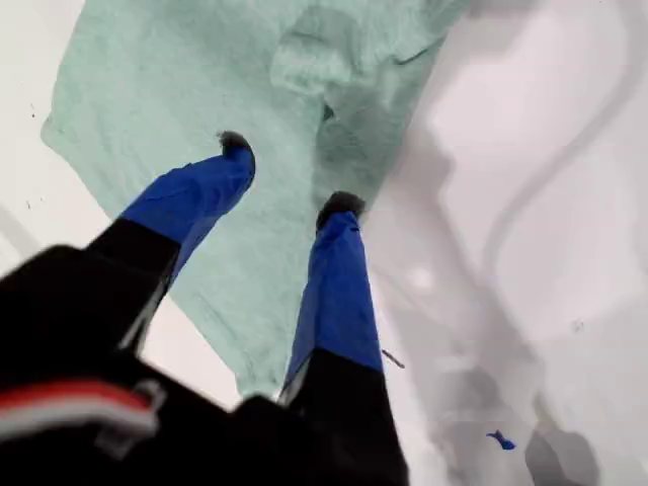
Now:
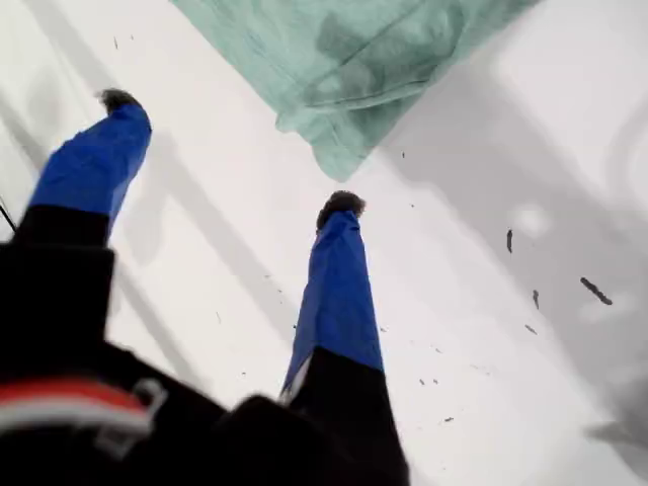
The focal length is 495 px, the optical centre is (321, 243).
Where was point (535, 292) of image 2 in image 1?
hidden
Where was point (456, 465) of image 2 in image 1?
out of view
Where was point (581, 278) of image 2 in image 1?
hidden
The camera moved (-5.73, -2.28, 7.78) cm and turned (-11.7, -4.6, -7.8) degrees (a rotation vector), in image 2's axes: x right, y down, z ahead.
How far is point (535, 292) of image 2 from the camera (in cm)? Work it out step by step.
Same point in image 1: hidden, so can't triangulate
Depth ≈ 21.8 cm
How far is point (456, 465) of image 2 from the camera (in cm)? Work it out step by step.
Same point in image 1: out of view, so can't triangulate
Depth ≈ 28.5 cm
